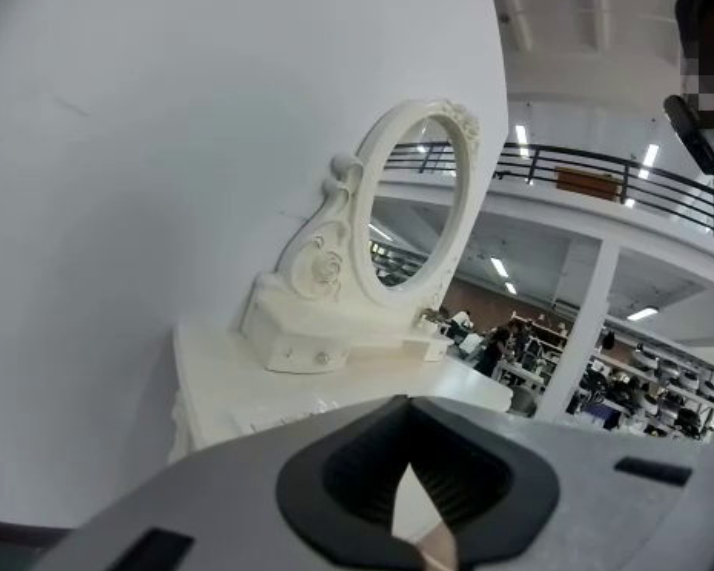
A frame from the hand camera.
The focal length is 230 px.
<question>Let me check the distance from the spot at (559, 261) to the tabletop located at (272, 389).
a: 84.3 feet
b: 14.6 feet
c: 47.0 feet
d: 26.2 feet</question>
<answer>b</answer>
<question>For my depth test, please say which of the spot at (596, 209) and the tabletop located at (272, 389) is the farther object.
a: the spot at (596, 209)
b: the tabletop located at (272, 389)</question>
<answer>a</answer>
<question>checking depth order, the spot at (211, 404) or the spot at (559, 261) nearer the camera?
a: the spot at (559, 261)
b: the spot at (211, 404)</question>
<answer>b</answer>
